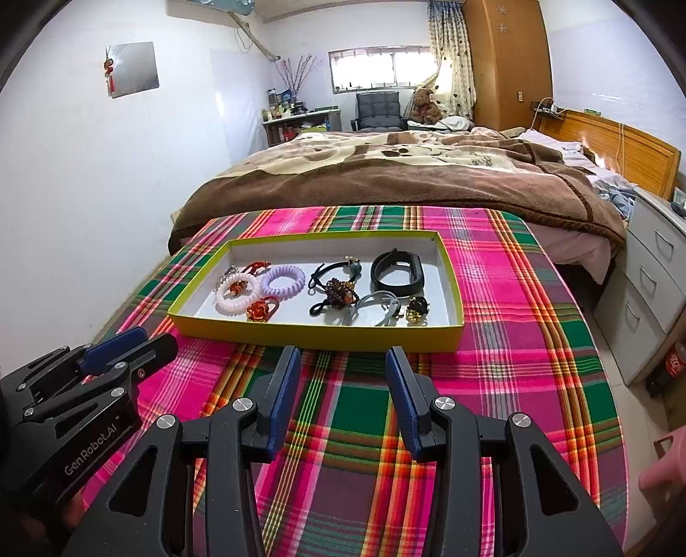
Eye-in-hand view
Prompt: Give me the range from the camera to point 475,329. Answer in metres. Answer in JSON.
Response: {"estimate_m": 0.214}

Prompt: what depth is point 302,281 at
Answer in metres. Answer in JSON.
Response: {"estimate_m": 0.288}

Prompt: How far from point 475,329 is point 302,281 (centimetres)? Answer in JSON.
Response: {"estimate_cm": 18.5}

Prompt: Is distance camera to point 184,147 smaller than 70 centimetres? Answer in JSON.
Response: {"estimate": false}

